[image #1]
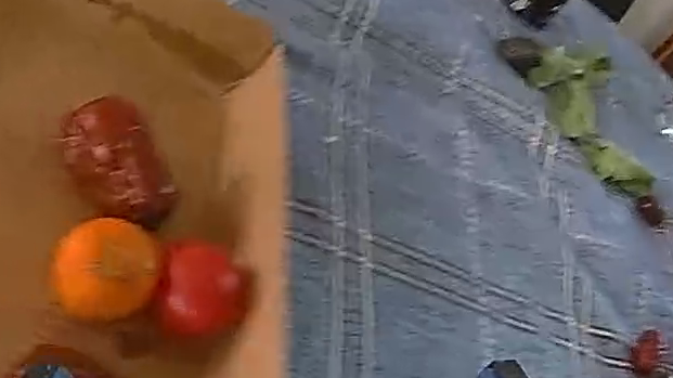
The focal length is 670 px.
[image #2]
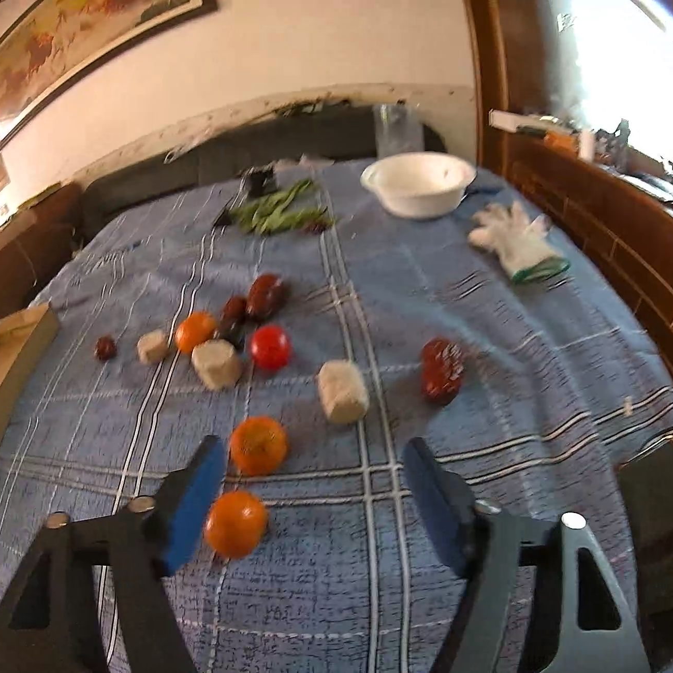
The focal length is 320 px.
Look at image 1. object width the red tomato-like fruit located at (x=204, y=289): 29 mm
